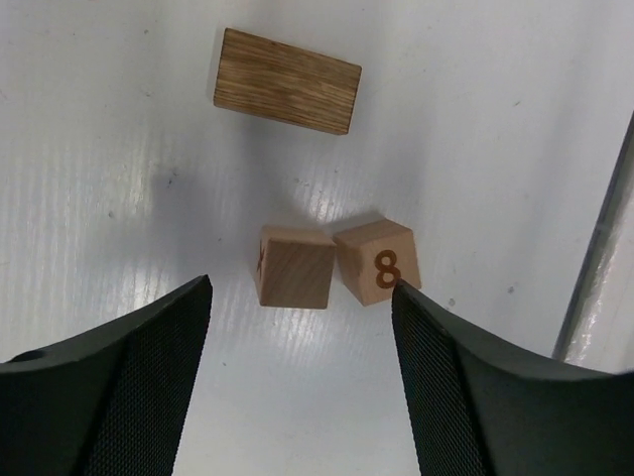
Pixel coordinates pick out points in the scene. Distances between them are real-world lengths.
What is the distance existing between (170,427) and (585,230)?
0.799ft

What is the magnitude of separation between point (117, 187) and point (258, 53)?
83 millimetres

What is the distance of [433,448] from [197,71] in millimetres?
165

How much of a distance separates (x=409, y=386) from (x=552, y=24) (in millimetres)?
198

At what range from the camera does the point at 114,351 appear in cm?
8.1

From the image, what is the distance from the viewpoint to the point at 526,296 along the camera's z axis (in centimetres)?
23.4

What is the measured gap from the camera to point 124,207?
0.174 metres

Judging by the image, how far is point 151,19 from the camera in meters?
0.161

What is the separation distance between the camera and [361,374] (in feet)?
0.720

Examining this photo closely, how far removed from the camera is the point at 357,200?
0.198 m

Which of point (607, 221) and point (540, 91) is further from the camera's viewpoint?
point (607, 221)

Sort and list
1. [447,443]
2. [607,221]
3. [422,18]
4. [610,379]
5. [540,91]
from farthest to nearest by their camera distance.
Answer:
[607,221] → [540,91] → [422,18] → [447,443] → [610,379]

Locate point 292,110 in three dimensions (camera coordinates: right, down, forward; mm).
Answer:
(-10, -54, 168)

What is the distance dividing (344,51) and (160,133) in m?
0.091

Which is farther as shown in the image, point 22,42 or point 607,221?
point 607,221

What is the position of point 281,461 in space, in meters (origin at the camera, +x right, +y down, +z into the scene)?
(-0.020, 0.126, 0.220)

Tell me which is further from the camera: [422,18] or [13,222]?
[422,18]

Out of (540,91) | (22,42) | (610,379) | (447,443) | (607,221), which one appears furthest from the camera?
(607,221)

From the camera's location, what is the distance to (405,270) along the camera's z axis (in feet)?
0.588

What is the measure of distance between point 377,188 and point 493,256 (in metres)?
0.082

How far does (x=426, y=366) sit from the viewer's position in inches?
4.07

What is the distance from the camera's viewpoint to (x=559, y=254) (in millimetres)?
234

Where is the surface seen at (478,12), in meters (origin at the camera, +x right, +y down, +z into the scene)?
(0.079, -0.110, 0.192)
